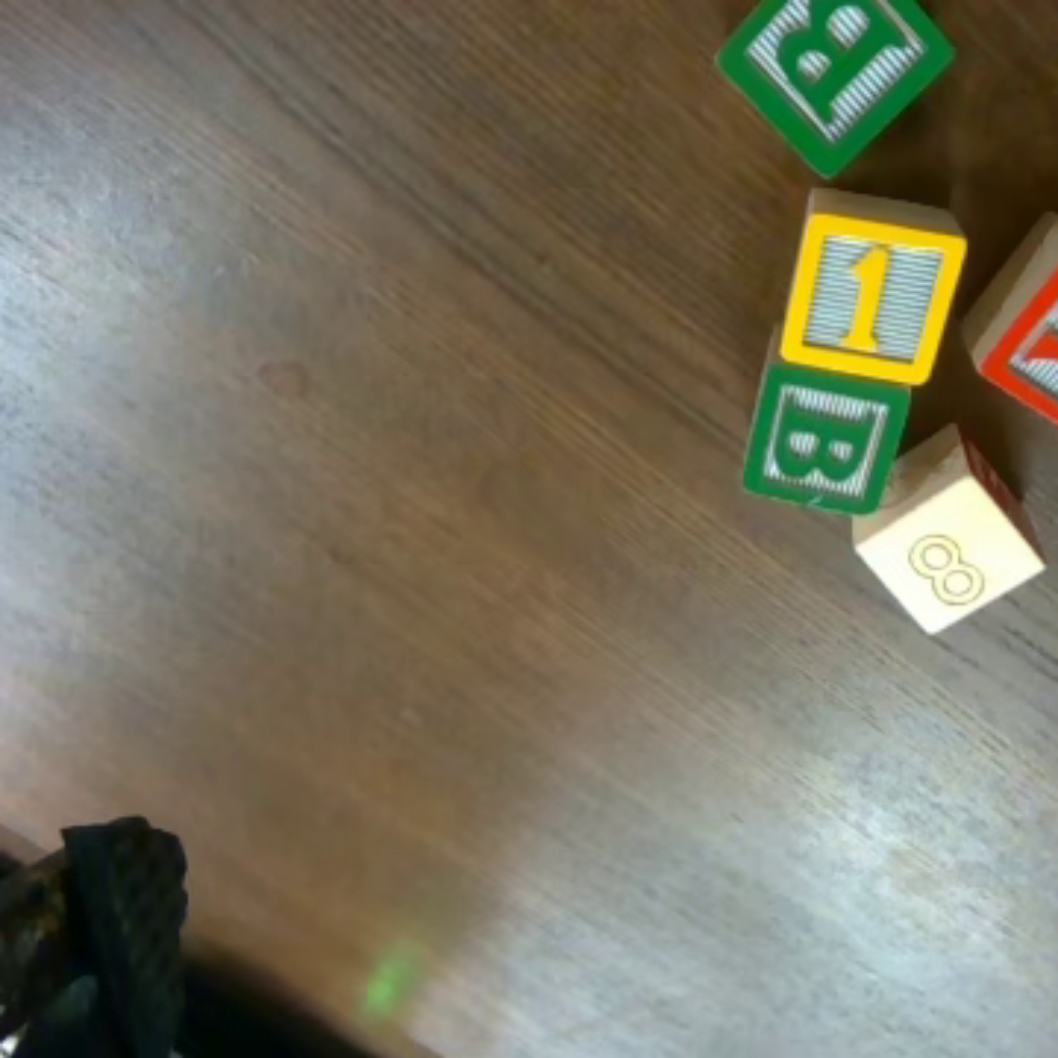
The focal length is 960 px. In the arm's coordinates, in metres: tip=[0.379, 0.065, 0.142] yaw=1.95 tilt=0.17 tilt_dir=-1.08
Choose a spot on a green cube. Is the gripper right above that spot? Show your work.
Green cube: at (830, 415)
Where the gripper would land: (744, 430)
Error right in the picture ≈ 0.017 m
Error up in the picture ≈ 0.005 m
Picture right, in the arm's axes = (cos(yaw), sin(yaw)) = (cos(1.95), sin(1.95)) = (-0.370, 0.929)
Picture up, in the arm's axes = (-sin(yaw), cos(yaw)) = (-0.929, -0.370)
Move = error right * picture right + error up * picture up = 0.017 * (-0.370, 0.929) + 0.005 * (-0.929, -0.370) = (-0.011, 0.014) m
Goal = tip + move = (0.379, 0.065) + (-0.011, 0.014) = (0.368, 0.079) m
Distance to move = sqrt((-0.011)^2 + 0.014^2) = 0.018 m
Lined up (within 0.02 m)? 0.018 < 0.02, so yes
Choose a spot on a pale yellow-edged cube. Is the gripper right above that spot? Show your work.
Pale yellow-edged cube: at (947, 545)
Where the gripper would land: (744, 430)
Error right in the picture ≈ 0.045 m
Error up in the picture ≈ -0.023 m
Picture right, in the arm's axes = (cos(yaw), sin(yaw)) = (cos(1.95), sin(1.95)) = (-0.370, 0.929)
Picture up, in the arm's axes = (-sin(yaw), cos(yaw)) = (-0.929, -0.370)
Move = error right * picture right + error up * picture up = 0.045 * (-0.370, 0.929) + (-0.023) * (-0.929, -0.370) = (0.005, 0.050) m
Goal = tip + move = (0.379, 0.065) + (0.005, 0.050) = (0.384, 0.115) m
Distance to move = sqrt(0.005^2 + 0.050^2) = 0.050 m
Lined up (within 0.02 m)? 0.050 >= 0.02, so no
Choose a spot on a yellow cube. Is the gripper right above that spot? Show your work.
Yellow cube: at (880, 248)
Where the gripper would land: (744, 430)
Error right in the picture ≈ 0.023 m
Error up in the picture ≈ 0.039 m
Picture right, in the arm's axes = (cos(yaw), sin(yaw)) = (cos(1.95), sin(1.95)) = (-0.370, 0.929)
Picture up, in the arm's axes = (-sin(yaw), cos(yaw)) = (-0.929, -0.370)
Move = error right * picture right + error up * picture up = 0.023 * (-0.370, 0.929) + 0.039 * (-0.929, -0.370) = (-0.045, 0.007) m
Goal = tip + move = (0.379, 0.065) + (-0.045, 0.007) = (0.334, 0.072) m
Distance to move = sqrt((-0.045)^2 + 0.007^2) = 0.046 m
Lined up (within 0.02 m)? 0.046 >= 0.02, so no
